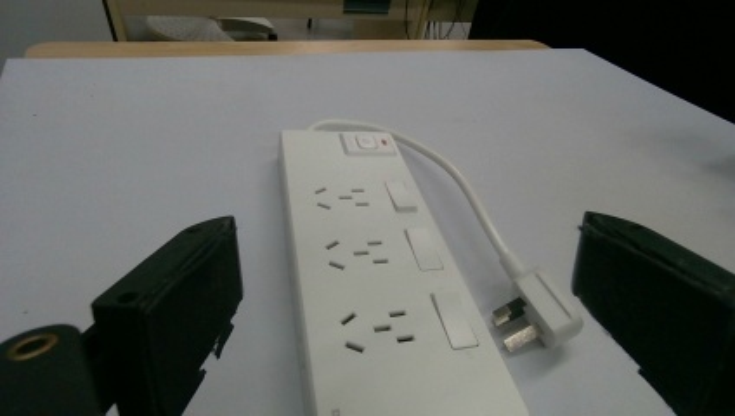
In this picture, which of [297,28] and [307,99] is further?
[297,28]

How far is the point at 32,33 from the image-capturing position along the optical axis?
3.595 feet

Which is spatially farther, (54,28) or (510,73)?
(54,28)

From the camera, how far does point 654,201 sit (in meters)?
0.330

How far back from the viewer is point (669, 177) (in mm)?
368

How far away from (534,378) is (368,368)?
0.302 feet

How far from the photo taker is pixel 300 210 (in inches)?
8.39

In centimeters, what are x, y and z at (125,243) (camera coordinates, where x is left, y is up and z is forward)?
(13.2, -2.0, 20.5)

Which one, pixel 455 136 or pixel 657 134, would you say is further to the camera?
pixel 657 134

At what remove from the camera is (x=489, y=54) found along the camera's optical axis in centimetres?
55.8

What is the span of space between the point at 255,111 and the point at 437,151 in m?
0.164

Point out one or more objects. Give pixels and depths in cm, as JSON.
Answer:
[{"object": "white power strip", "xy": [382, 286], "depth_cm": 18.4}]

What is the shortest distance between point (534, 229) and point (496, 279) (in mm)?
67

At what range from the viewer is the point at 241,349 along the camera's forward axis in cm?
17.3

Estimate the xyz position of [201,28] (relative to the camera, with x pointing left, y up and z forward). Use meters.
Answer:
(0.758, 0.827, 1.723)

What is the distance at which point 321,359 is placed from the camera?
15.2cm

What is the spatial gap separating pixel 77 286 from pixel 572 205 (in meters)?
0.336

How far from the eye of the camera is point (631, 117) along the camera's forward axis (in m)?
0.472
